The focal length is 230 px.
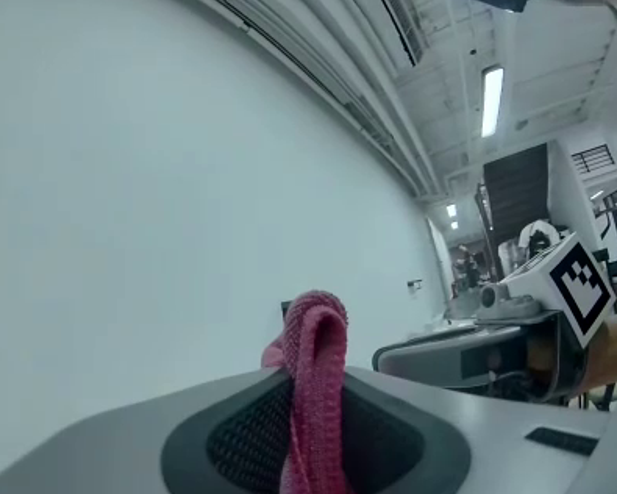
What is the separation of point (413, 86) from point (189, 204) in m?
2.495

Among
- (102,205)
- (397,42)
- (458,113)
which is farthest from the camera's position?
(458,113)

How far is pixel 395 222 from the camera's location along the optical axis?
93.41 inches

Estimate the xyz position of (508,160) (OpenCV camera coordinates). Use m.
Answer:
(3.436, -1.505, 3.249)

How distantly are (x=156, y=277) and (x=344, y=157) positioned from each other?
1549 mm

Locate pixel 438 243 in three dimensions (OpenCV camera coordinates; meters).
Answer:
(2.827, -0.092, 4.803)

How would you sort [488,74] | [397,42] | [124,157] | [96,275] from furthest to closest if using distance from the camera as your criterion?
1. [488,74]
2. [397,42]
3. [124,157]
4. [96,275]

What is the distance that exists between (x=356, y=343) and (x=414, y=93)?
248.8 centimetres

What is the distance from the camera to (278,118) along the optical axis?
3.652 ft

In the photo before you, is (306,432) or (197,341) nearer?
(306,432)

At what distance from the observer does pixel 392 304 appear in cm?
164.1

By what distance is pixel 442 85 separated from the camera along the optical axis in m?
2.001

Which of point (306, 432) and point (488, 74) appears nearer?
point (306, 432)

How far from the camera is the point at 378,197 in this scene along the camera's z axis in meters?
2.111

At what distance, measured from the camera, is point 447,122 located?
8.478ft

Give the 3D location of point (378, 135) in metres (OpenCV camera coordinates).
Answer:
(0.739, -1.176, 2.308)

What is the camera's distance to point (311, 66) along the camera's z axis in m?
1.407

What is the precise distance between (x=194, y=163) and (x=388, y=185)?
7.776 feet

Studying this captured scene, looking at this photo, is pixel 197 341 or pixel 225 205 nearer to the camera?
pixel 197 341

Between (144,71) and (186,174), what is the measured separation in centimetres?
39.8

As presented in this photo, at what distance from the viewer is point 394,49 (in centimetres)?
136.4

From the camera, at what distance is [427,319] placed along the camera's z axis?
2.449 metres

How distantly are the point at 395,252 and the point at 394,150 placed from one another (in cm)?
132.1
